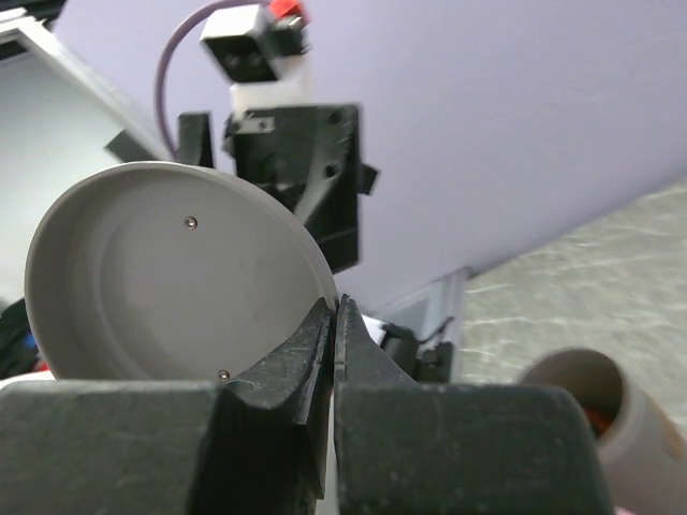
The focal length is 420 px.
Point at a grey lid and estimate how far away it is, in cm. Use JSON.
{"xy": [170, 270], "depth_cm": 15.6}
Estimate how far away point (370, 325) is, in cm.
64.1
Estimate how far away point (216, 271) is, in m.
0.153
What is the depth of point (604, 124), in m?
0.634
